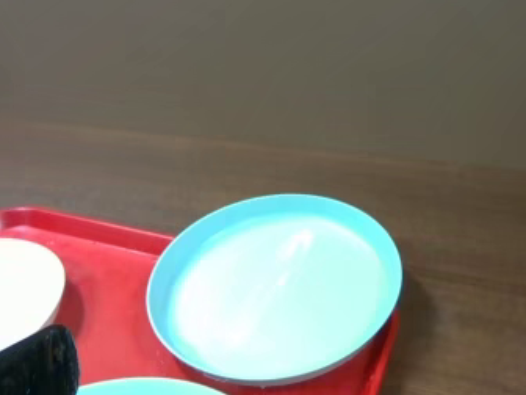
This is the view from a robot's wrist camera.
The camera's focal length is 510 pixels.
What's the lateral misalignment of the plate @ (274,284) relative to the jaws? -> 3.7 cm left.
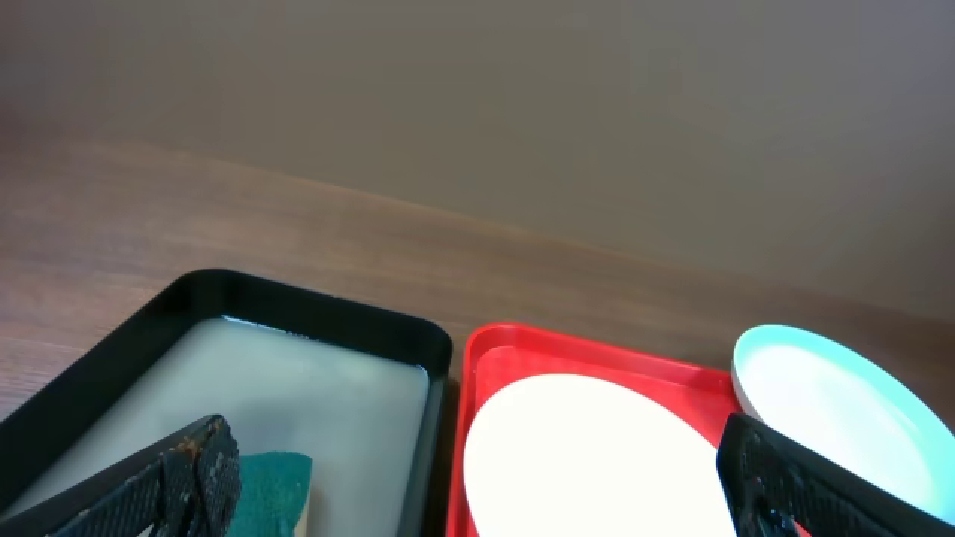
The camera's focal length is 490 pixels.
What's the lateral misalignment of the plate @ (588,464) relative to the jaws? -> 7.2 cm right.
